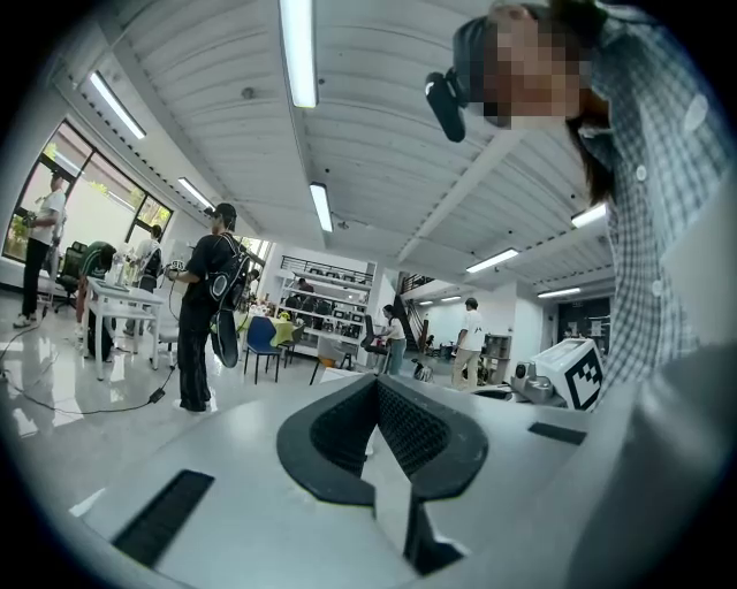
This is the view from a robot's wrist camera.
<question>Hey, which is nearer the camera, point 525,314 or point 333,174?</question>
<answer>point 333,174</answer>
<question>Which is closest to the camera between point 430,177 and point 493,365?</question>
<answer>point 430,177</answer>
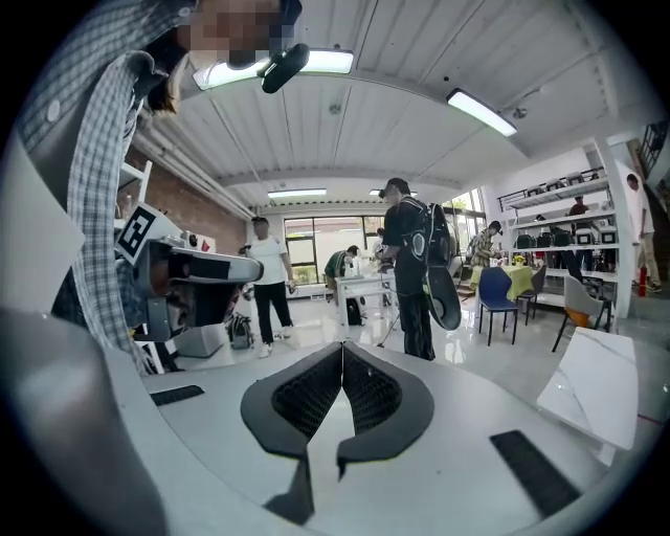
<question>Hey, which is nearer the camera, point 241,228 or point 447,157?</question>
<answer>point 447,157</answer>
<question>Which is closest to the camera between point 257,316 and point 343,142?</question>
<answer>point 343,142</answer>
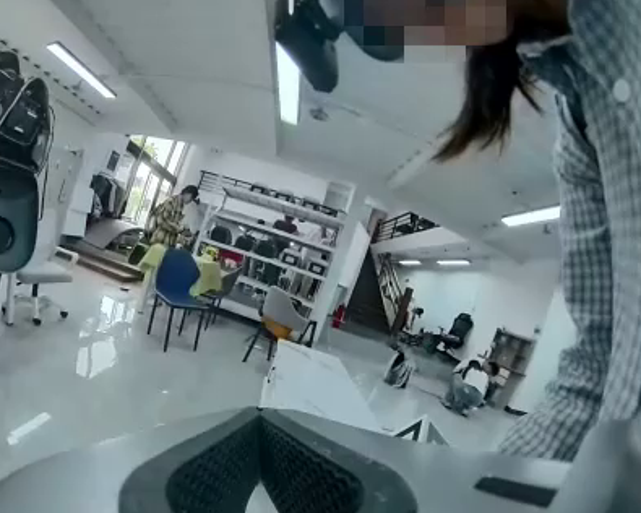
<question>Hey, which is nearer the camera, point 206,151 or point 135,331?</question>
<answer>point 135,331</answer>
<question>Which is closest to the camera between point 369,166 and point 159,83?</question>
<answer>point 159,83</answer>
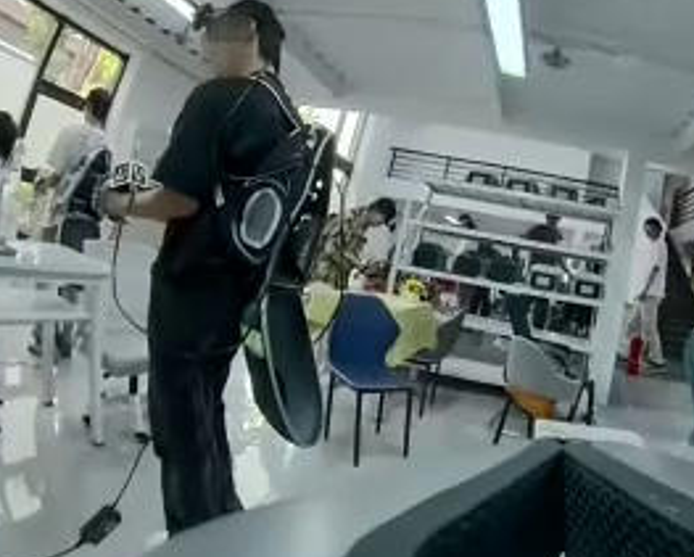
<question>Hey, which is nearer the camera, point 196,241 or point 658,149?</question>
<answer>point 196,241</answer>
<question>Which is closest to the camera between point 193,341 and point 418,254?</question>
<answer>point 193,341</answer>
